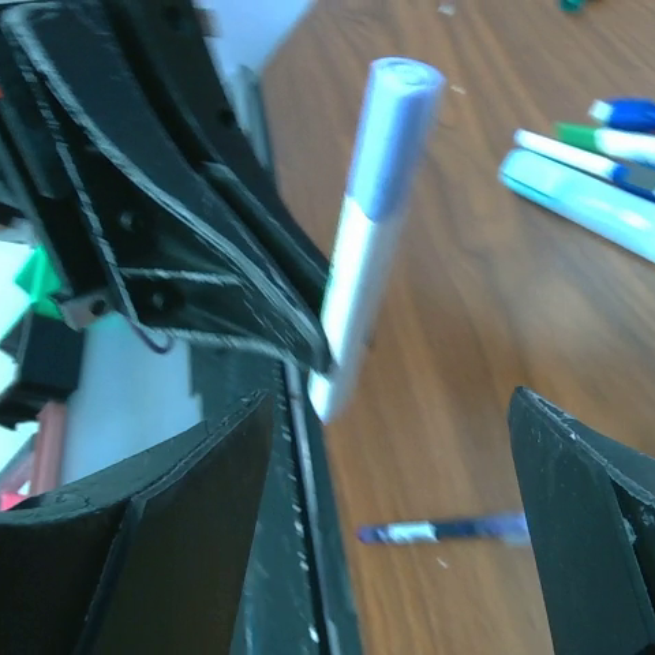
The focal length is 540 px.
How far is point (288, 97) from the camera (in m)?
0.57
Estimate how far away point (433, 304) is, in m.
0.34
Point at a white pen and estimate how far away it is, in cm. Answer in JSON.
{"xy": [403, 89], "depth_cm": 9.5}
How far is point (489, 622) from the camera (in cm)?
25.6
